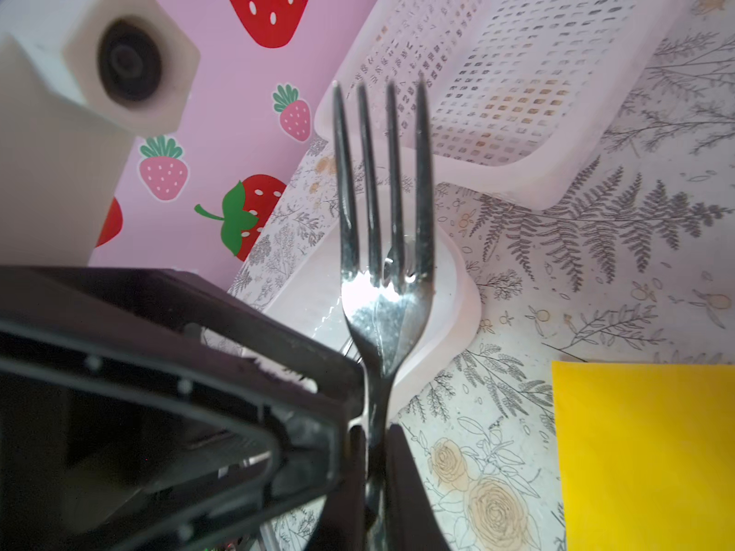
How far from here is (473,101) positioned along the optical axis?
323 millimetres

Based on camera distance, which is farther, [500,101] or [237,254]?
[237,254]

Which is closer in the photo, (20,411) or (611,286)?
(20,411)

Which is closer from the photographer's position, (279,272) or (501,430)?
(501,430)

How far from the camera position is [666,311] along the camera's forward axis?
0.580ft

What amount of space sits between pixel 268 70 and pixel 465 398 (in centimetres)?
56.3

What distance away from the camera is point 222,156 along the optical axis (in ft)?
1.77

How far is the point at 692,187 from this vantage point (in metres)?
0.19

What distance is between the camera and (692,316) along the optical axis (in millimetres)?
169

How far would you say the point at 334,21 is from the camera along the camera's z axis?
55.4 cm

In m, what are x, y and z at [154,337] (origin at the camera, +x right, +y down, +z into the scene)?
(-0.042, 0.011, 0.063)

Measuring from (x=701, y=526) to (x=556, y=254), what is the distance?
152 millimetres

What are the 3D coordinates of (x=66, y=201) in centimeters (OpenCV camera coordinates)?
(-8.7, -2.0, 9.2)

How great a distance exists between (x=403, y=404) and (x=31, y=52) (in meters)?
0.26

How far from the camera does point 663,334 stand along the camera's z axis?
0.574 ft

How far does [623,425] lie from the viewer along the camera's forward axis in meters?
0.17

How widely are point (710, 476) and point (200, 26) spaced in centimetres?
67.6
